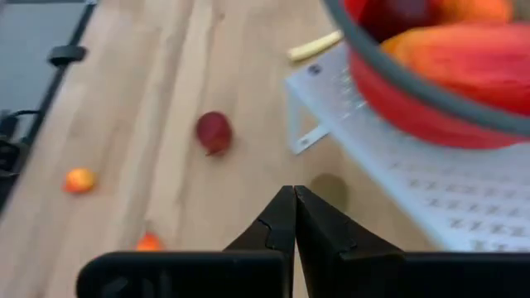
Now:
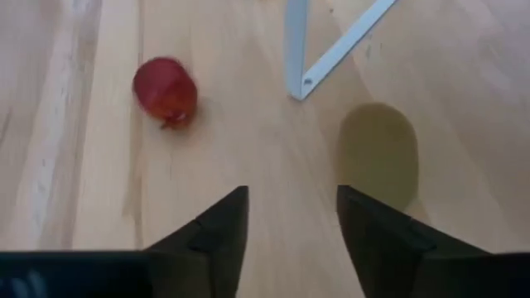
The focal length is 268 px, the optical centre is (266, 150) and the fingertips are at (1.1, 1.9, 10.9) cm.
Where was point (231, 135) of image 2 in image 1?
[247, 167]
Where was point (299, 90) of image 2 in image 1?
[294, 150]
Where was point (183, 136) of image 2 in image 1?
[218, 160]
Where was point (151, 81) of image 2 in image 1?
[207, 128]
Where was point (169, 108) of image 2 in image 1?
[214, 146]
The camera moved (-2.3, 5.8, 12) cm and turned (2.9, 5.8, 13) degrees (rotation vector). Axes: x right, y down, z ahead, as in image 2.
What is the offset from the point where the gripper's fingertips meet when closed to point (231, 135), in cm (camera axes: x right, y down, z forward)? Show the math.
Same point in image 1: (247, 167)
Lens distortion: small
Without the rotation = (247, 167) rotated by (-2.9, -5.8, -13) degrees = (225, 188)
Disparity in y = 188 − 135 = 53 px
Pixels from centre = 188 − 150 = 38 px
Depth = (focal length × move down − pixels from centre × move ahead) / disparity = (268 × 5.8 − 38 × 12) / 53 = (1554.4 − 456) / 53 = 1098.4 / 53 = 20.7 cm
Right of the camera = (x − centre x) × depth / focal length = (231 − 266) × 20.7 / 268 = -2.7 cm
Down from the camera = (y − centre y) × depth / focal length = (135 − 150) × 20.7 / 268 = -1.2 cm
From the fingertips = (right, down, depth) − fingertips = (-2.7, -1.2, 20.7) − (1.1, 1.9, 10.9) = (-3.8, -3.1, 9.8) cm
Between the fingers? no
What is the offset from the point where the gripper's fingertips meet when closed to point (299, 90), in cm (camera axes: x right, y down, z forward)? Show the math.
Same point in image 1: (294, 150)
Lens distortion: small
Without the rotation = (294, 150) rotated by (-2.9, -5.8, -13) degrees = (268, 160)
Disparity in y = 160 − 90 = 70 px
Pixels from centre = 160 − 150 = 10 px
Depth = (focal length × move down − pixels from centre × move ahead) / disparity = (268 × 5.8 − 10 × 12) / 70 = (1554.4 − 120) / 70 = 1434.4 / 70 = 20.5 cm
Right of the camera = (x − centre x) × depth / focal length = (299 − 266) × 20.5 / 268 = 2.5 cm
Down from the camera = (y − centre y) × depth / focal length = (90 − 150) × 20.5 / 268 = -4.6 cm
From the fingertips = (right, down, depth) − fingertips = (2.5, -4.6, 20.5) − (1.1, 1.9, 10.9) = (1.4, -6.5, 9.6) cm
Between the fingers? no
